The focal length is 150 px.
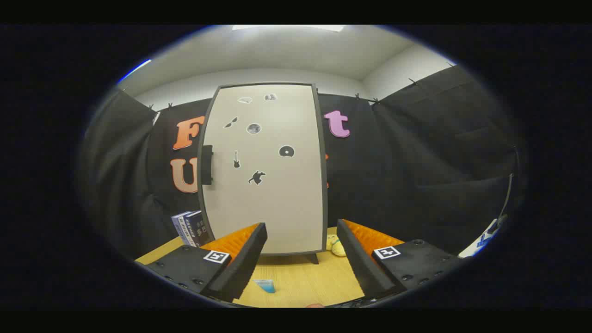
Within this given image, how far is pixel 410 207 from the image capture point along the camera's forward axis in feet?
2.900

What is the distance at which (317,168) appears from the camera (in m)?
0.456

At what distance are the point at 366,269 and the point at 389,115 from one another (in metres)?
1.354

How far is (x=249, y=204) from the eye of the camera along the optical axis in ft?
1.415

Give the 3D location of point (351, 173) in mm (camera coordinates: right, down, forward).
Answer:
(394, 6, 1096)

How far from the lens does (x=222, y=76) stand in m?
1.508

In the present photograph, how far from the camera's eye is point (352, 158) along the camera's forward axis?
110.3 cm

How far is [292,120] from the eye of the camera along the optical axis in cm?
45.7

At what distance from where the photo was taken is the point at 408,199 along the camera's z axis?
2.977 ft

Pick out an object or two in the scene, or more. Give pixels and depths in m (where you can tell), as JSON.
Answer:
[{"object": "wooden table", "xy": [309, 281], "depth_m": 0.405}, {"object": "yellow soft toy", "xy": [337, 246]}, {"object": "dark handle", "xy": [207, 165], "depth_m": 0.419}, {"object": "tall cabinet", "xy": [266, 185], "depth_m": 0.438}]

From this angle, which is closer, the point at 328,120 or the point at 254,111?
the point at 254,111

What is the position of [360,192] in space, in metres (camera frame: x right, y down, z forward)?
(0.475, 0.179, 1.095)

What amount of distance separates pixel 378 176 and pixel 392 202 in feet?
0.910

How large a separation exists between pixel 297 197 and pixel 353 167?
2.572 feet

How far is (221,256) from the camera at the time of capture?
69 millimetres

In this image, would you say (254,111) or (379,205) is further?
(379,205)

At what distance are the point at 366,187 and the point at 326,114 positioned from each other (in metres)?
0.726

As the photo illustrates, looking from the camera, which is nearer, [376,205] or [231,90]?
[231,90]
